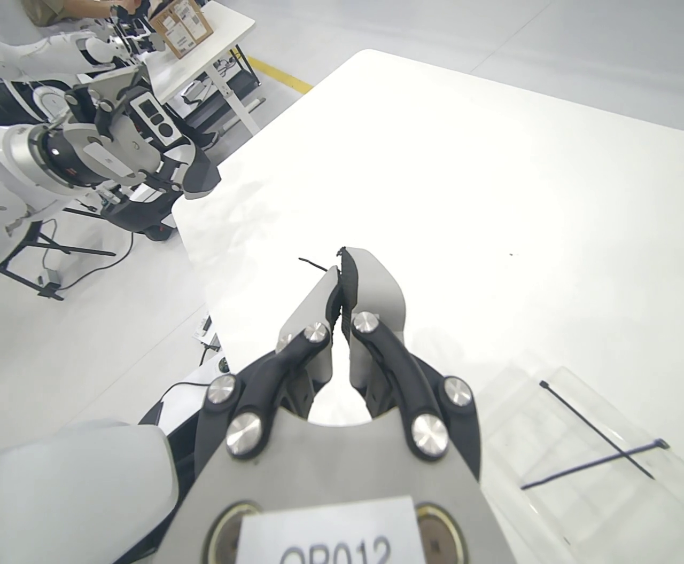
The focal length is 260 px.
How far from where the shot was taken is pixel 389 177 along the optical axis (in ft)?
1.222

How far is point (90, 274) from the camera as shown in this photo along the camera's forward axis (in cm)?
184.6

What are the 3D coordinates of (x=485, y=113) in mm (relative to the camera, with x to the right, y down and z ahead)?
(208, -235, 363)

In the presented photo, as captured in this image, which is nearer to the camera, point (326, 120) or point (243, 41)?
point (326, 120)

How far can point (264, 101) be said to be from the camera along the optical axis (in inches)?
76.08

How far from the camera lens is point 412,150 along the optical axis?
37.9cm

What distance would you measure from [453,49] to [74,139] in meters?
1.845

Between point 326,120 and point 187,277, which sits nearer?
point 326,120

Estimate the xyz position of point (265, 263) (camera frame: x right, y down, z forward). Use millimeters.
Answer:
(-128, -9, 381)

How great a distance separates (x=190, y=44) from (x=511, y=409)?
72.30 inches

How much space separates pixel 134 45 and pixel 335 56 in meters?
1.321

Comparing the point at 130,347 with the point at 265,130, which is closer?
the point at 265,130

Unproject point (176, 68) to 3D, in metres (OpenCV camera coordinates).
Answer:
(-0.840, -0.987, 1.162)

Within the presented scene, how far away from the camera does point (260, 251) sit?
0.396 metres

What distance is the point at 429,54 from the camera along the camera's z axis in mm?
1442

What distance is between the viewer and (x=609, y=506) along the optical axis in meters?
0.176

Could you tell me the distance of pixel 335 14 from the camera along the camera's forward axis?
80.41 inches

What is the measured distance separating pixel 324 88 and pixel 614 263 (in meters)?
0.591

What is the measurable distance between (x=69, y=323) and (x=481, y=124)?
8.717 ft

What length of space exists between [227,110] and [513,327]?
2644mm

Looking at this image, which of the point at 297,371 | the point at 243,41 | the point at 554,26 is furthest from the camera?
the point at 243,41

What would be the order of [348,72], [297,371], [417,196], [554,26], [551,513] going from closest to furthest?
1. [297,371]
2. [551,513]
3. [417,196]
4. [348,72]
5. [554,26]

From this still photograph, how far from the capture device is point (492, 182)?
314mm
